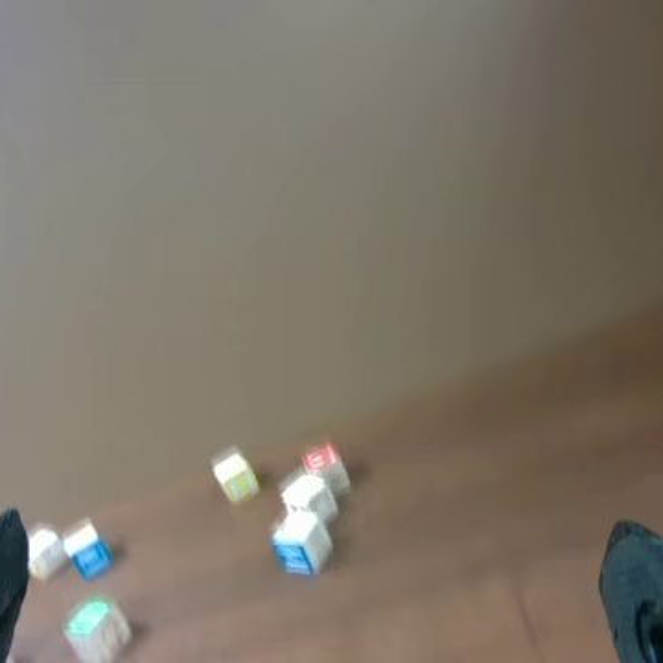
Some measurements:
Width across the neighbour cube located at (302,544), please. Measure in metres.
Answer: approximately 0.043 meters
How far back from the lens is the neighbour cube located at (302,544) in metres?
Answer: approximately 0.437 meters
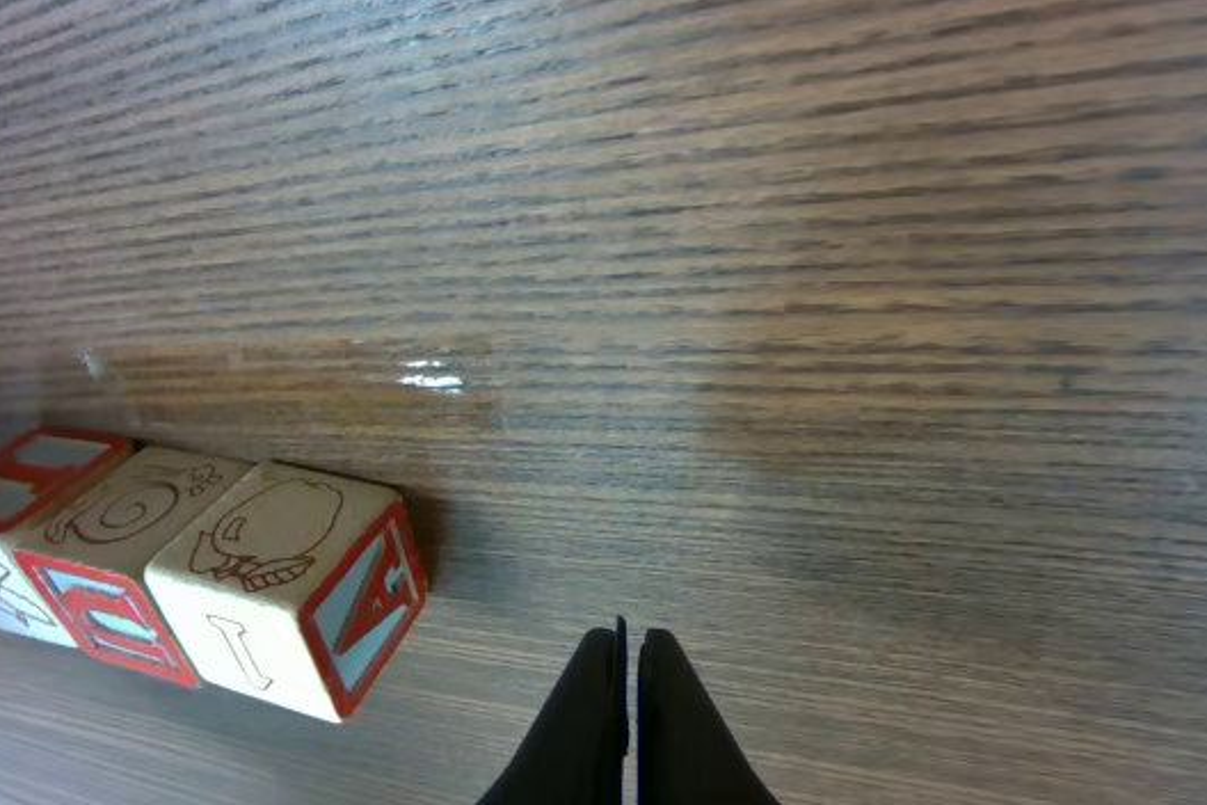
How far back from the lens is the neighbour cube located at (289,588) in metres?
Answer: approximately 0.113 meters
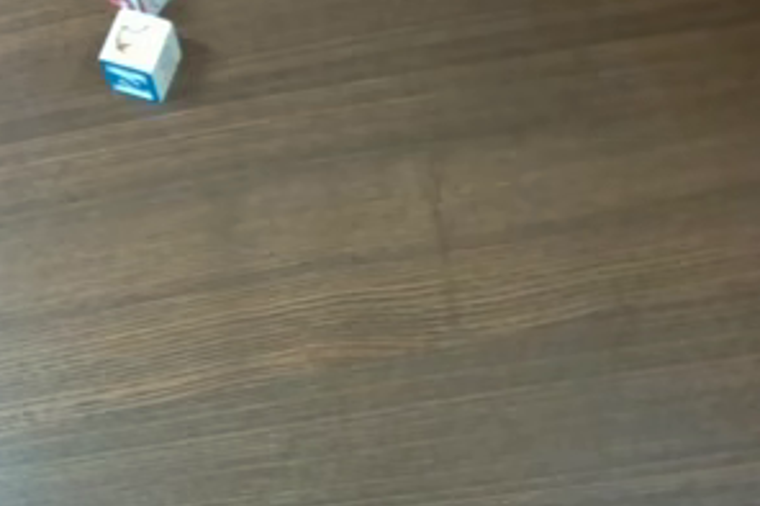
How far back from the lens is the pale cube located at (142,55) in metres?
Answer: approximately 0.415 meters
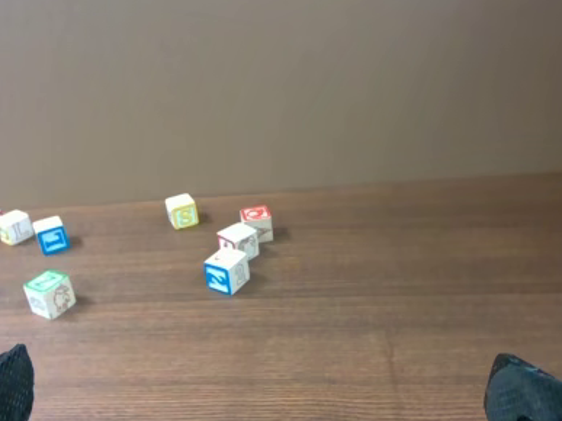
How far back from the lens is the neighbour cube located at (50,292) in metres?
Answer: approximately 0.422 meters
